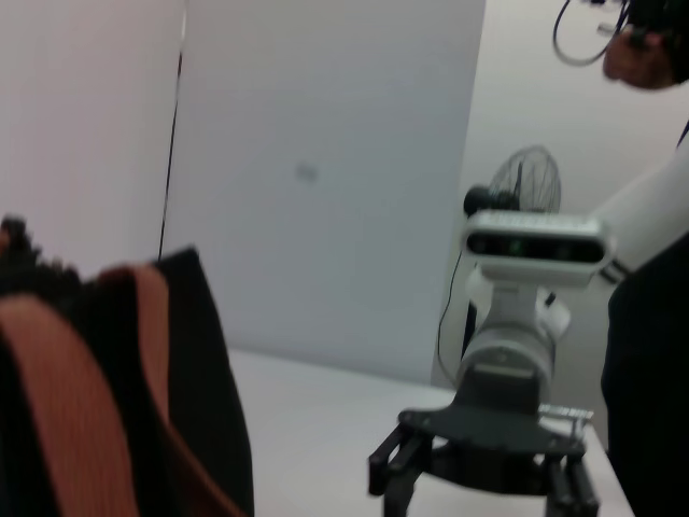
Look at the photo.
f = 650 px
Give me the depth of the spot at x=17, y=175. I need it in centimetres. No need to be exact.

65cm.

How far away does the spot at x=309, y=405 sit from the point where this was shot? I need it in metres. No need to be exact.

0.80m.

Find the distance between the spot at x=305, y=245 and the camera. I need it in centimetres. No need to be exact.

95cm.

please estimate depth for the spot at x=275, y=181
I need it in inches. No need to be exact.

37in.

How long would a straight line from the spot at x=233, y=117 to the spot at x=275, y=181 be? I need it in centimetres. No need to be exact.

11cm.

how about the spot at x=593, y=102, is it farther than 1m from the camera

Yes.

